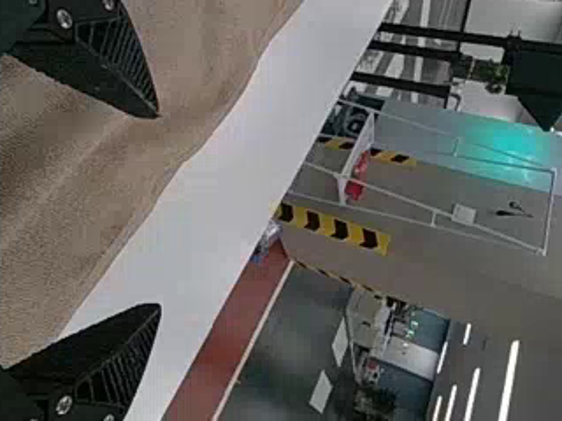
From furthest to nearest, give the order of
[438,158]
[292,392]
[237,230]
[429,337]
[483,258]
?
1. [429,337]
2. [292,392]
3. [438,158]
4. [483,258]
5. [237,230]

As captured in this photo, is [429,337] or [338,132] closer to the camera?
[338,132]

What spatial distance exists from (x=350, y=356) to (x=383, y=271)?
747.2 cm

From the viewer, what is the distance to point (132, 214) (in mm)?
321

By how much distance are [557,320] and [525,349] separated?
389.4cm

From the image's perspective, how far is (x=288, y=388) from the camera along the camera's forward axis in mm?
4555

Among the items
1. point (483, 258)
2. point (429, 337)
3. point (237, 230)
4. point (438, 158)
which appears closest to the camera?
point (237, 230)

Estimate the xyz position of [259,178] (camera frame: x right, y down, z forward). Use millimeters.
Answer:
(-29, -45, 528)

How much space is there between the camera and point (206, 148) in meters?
0.411

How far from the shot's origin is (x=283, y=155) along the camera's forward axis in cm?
57.5

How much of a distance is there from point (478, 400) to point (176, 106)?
8436 millimetres

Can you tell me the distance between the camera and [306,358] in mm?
4934

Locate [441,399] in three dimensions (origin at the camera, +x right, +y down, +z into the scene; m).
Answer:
(4.665, 5.480, 10.691)

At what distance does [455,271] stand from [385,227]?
469mm

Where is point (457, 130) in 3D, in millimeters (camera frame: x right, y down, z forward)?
(1242, -563, 2585)

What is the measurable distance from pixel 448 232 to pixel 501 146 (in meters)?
0.798

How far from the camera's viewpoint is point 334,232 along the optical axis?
2374 millimetres

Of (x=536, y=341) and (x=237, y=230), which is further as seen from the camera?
(x=536, y=341)

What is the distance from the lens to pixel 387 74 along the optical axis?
4.419 meters

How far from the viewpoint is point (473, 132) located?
2.545 metres

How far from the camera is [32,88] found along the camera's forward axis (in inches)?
8.79

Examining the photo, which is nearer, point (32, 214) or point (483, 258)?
point (32, 214)

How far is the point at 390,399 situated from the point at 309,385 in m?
9.269
